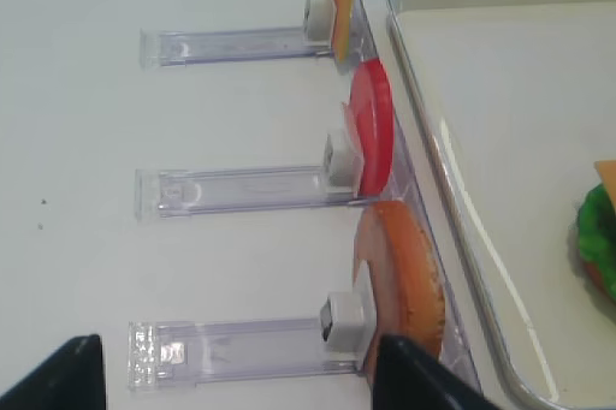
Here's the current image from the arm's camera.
- gripper advance to level with the smooth dark-red tomato disc @ (372, 141): 23 cm.
- required lateral move for the smooth dark-red tomato disc @ (372, 141): Right.
- the shallow white rectangular tray @ (522, 141) left-right offset from the fingertips: 20 cm to the right.
- forward gap from the fingertips along the gripper's axis to the shallow white rectangular tray @ (522, 141): 30 cm.
